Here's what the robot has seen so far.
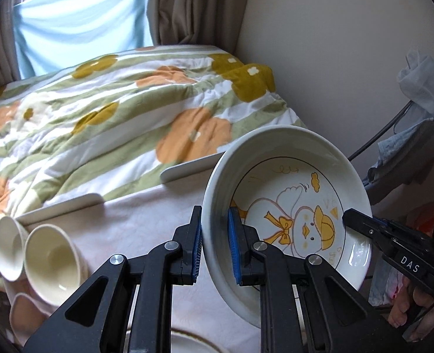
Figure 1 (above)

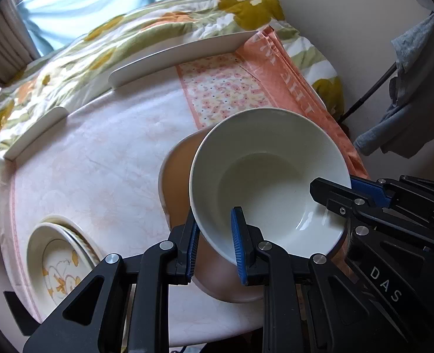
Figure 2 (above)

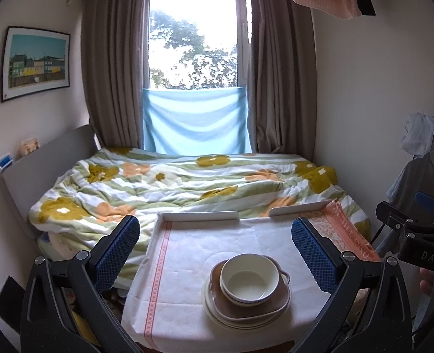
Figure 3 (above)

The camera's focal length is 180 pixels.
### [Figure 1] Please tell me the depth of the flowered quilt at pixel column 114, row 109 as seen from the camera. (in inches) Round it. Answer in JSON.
{"value_in": 18}

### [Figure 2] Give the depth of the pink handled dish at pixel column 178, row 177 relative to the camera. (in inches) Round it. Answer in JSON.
{"value_in": 6}

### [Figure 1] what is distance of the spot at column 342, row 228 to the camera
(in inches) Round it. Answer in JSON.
{"value_in": 6}

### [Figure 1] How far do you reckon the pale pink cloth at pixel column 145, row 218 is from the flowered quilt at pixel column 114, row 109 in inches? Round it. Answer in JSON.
{"value_in": 16}

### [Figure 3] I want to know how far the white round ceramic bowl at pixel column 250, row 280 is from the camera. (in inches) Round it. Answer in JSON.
{"value_in": 13}

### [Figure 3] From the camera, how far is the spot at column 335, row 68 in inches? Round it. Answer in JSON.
{"value_in": 38}

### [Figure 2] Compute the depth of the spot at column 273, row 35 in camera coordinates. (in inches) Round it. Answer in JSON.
{"value_in": 8}

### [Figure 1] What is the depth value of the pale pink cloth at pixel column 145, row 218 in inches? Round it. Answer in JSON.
{"value_in": 10}

